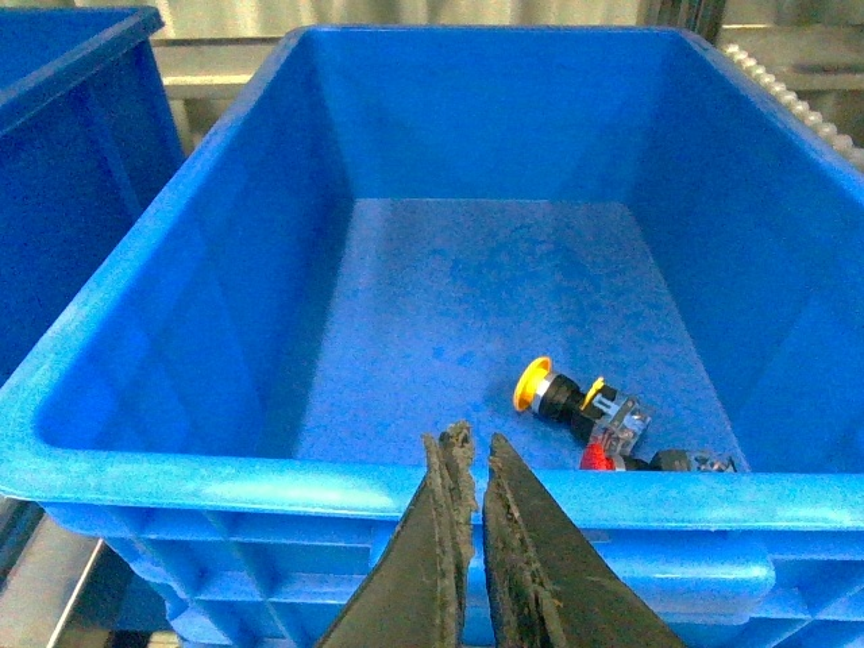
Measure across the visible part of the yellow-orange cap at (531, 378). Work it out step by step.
Actual span ≈ 3.9 cm
Edges: (516, 407), (545, 356)
Span in pixels = √((545 − 516)² + (407 − 356)²) = 59 px
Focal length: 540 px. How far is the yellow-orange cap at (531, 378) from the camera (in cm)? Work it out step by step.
Distance = focal length × actual span / span in pixels = 540 × 3.9 / 59 = 35.7 cm
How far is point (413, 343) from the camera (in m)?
0.414
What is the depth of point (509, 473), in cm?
8.5
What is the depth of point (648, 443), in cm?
33.2
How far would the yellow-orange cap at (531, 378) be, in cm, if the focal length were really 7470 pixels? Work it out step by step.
Distance = focal length × actual span / span in pixels = 7470 × 3.9 / 59 = 493.8 cm
